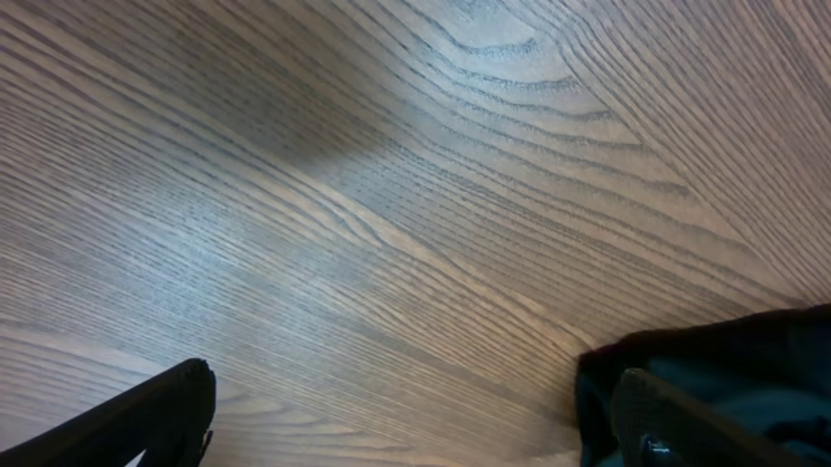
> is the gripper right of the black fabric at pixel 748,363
No.
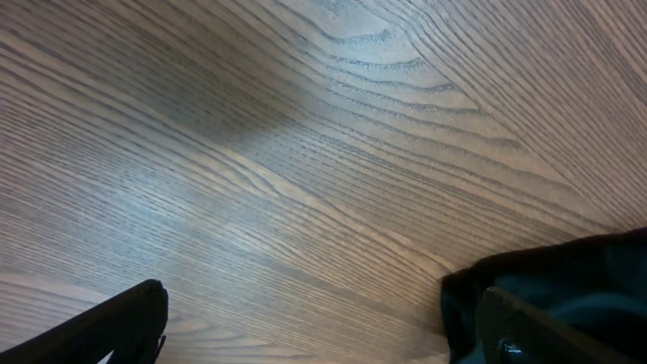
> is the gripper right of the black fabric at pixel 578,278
No.
